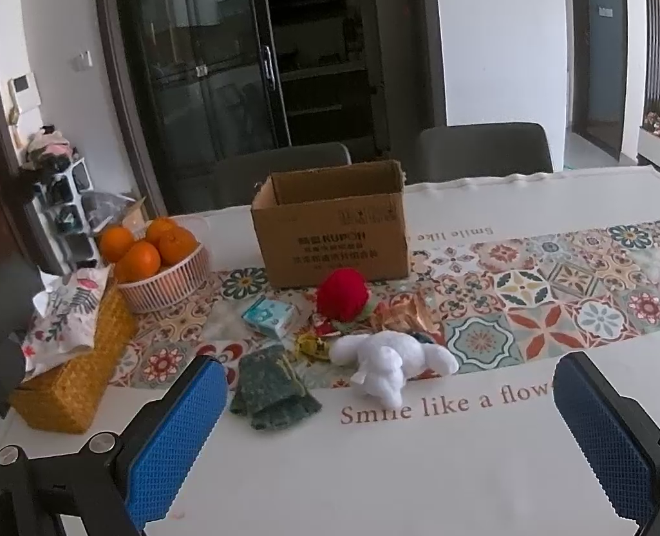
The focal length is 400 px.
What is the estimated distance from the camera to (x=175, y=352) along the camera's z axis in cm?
57.8

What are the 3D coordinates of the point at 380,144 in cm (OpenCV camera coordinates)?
(24.9, -63.2, 195.4)

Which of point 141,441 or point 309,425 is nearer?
point 141,441

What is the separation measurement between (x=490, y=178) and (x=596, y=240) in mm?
342

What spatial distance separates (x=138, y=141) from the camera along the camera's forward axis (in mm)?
1786

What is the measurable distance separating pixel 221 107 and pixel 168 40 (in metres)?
0.45

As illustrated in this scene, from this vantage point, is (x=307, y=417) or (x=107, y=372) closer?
(x=307, y=417)

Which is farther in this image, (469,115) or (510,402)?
(469,115)

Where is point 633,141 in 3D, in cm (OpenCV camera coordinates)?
(229.0, -95.6, 226.5)

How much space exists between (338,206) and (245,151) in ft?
4.79

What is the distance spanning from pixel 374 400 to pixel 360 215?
26.0 cm

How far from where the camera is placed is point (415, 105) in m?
1.79

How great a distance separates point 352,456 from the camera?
0.39 m

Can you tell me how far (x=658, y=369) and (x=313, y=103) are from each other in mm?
3502

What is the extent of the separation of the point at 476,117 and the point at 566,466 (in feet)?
5.20

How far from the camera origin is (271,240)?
608 millimetres

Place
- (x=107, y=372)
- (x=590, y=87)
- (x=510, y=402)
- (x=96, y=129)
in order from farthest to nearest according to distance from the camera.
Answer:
(x=590, y=87)
(x=96, y=129)
(x=107, y=372)
(x=510, y=402)

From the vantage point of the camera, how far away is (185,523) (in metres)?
0.34

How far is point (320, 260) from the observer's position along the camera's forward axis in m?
0.62

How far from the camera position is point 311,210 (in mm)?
569

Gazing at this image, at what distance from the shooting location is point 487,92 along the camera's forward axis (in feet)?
4.93

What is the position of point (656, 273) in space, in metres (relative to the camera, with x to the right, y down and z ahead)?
(0.536, 0.018, 0.496)

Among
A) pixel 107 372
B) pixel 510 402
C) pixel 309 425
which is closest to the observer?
pixel 510 402
